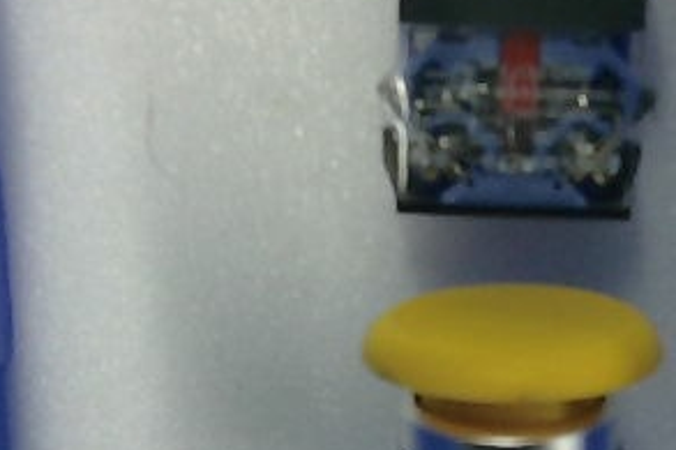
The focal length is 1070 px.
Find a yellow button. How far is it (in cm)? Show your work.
Pixel: (485, 342)
Edge pixels: (365, 343), (661, 343)
Size in pixels = 661 − 365 = 296 px
Real size ≈ 4.0 cm
Depth = focal length × real size ÷ size in pixels = 1070 × 4.0 ÷ 296 = 14.5 cm
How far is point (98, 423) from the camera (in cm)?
18.0
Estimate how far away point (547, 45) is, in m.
0.141
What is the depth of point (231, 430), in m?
0.180
